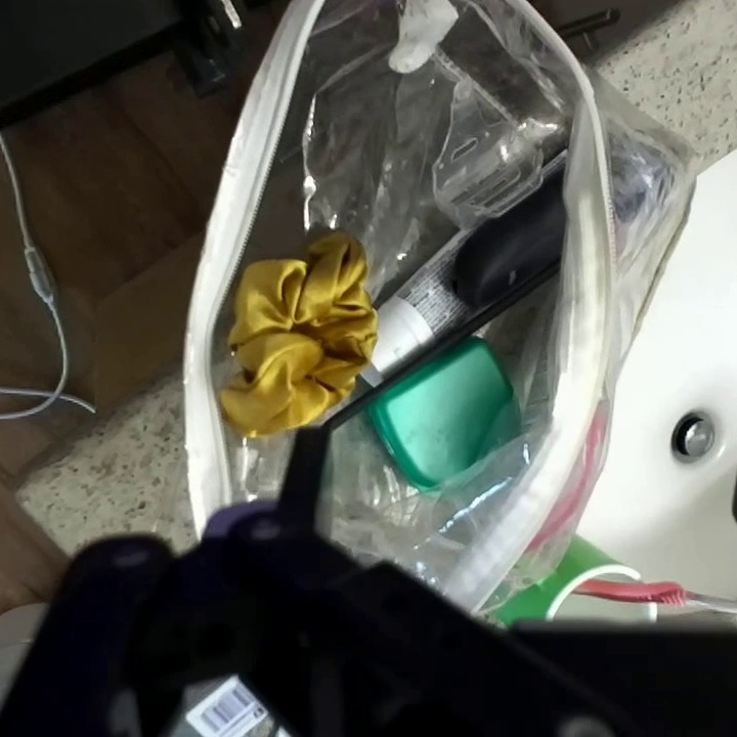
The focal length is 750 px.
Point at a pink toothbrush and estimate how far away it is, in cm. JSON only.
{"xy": [631, 590], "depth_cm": 42.2}
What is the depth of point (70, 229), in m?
1.12
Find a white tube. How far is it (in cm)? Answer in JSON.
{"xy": [403, 336], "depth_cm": 39.6}
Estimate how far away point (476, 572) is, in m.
0.31
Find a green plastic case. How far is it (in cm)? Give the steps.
Location: (446, 409)
Edges: (388, 453), (509, 382)
Size in the image = √((509 − 388)² + (453 − 382)²) = 140 px
Physical size ≈ 8.0 cm
Depth = focal length × physical size / size in the image = 750 × 8.0 / 140 = 42.9 cm
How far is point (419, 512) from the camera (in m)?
0.43
